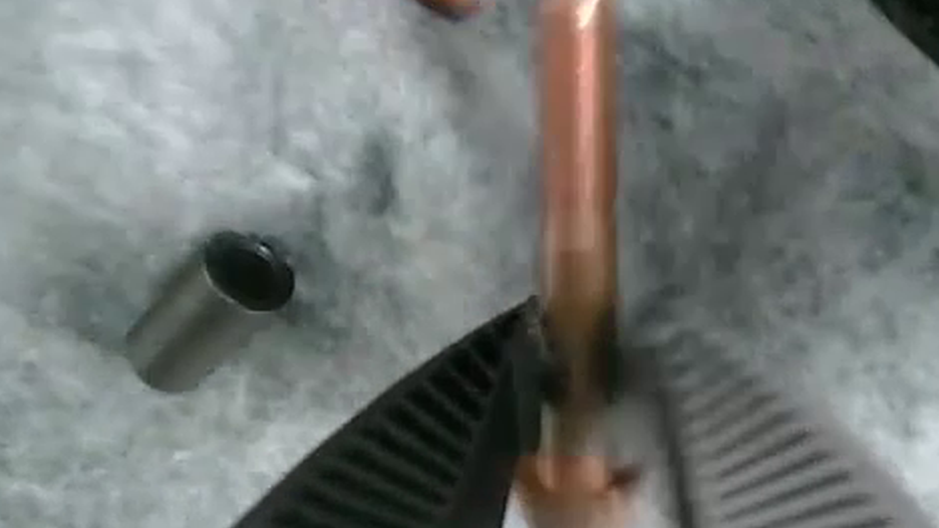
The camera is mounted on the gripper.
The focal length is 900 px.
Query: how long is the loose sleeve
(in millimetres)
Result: 38 mm.
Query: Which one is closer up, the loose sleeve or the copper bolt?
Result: The copper bolt.
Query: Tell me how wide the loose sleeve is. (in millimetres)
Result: 18 mm.
